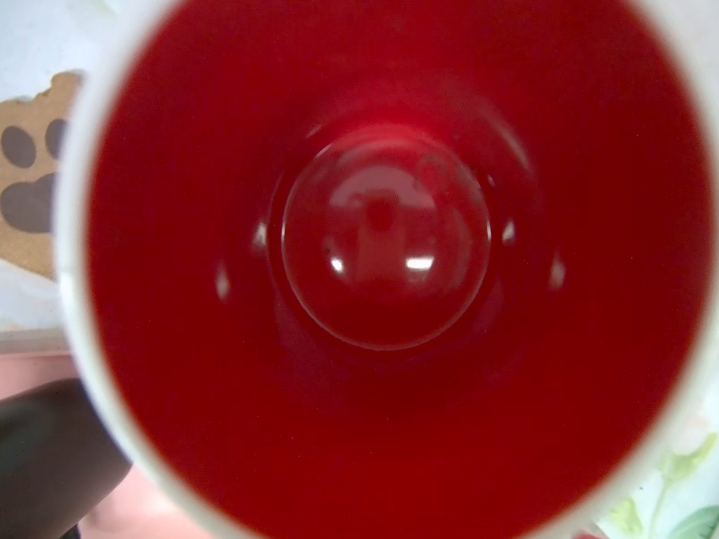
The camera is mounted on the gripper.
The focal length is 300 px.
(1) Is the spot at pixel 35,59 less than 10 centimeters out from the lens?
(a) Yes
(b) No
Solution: (b)
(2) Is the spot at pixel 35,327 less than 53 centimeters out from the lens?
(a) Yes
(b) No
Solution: (a)
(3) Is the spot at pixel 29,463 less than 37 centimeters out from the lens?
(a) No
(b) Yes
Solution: (b)
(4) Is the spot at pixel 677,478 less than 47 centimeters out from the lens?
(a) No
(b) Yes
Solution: (b)
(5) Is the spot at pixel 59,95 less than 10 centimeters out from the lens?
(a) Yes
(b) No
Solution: (b)
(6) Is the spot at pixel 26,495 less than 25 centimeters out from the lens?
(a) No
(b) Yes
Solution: (b)
